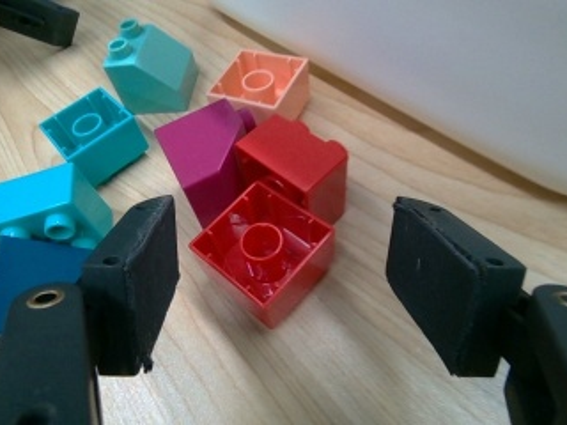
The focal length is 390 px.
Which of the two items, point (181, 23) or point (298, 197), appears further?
point (181, 23)

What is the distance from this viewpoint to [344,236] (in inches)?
5.40

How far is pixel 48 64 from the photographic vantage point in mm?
225

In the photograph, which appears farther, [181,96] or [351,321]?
[181,96]

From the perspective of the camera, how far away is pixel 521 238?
0.427ft

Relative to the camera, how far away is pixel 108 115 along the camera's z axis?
0.168 meters

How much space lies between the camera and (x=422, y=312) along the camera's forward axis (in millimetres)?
85

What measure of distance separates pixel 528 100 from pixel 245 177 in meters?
0.086

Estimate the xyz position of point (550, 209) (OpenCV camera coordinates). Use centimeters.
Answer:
(8.8, -0.1, 13.5)

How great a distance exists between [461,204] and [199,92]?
130 millimetres

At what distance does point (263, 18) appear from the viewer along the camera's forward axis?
184 millimetres

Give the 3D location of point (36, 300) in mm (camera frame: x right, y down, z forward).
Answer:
(-42, 15, 62)

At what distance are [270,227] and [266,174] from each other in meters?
0.017

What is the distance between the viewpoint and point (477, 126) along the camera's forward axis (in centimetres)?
13.2

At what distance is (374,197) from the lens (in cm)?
14.5

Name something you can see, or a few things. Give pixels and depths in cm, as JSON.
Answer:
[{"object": "upturned red brick", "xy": [261, 250], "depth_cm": 12.1}, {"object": "blue brick", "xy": [18, 273], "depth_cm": 11.1}, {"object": "purple brick", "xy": [202, 158], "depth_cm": 12.2}]

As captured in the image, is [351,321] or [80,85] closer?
[351,321]

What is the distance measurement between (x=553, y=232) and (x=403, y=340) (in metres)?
0.062
